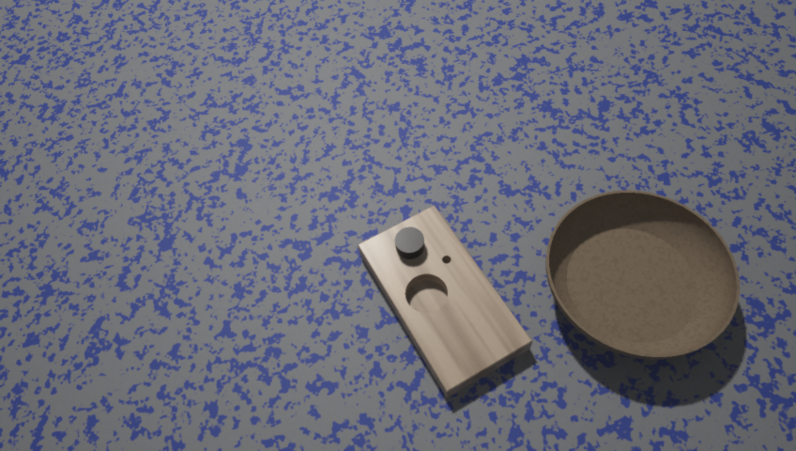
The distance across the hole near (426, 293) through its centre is 2.2 cm.
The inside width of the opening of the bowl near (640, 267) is 8.6 cm.
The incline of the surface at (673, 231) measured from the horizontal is 43°.
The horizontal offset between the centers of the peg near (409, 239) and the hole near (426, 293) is 2.8 cm.
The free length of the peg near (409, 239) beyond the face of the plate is 0.7 cm.
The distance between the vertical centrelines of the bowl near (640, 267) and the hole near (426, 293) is 10.3 cm.
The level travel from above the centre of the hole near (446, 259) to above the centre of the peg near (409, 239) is 2.1 cm.
